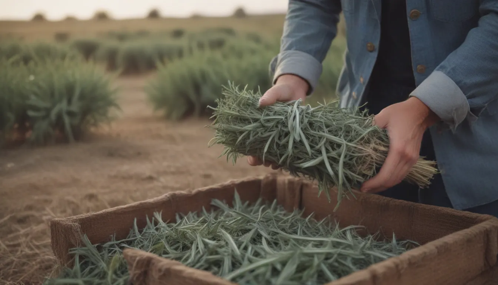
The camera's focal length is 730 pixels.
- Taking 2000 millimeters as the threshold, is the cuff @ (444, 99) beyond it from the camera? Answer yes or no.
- No.
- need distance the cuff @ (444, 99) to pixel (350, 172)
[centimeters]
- 20.6 centimeters.
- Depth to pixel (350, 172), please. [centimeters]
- 114.6 centimeters.
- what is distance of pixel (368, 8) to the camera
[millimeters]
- 1361 millimeters.
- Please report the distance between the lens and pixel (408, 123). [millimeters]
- 1176 millimeters.
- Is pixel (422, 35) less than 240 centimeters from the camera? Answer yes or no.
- Yes.
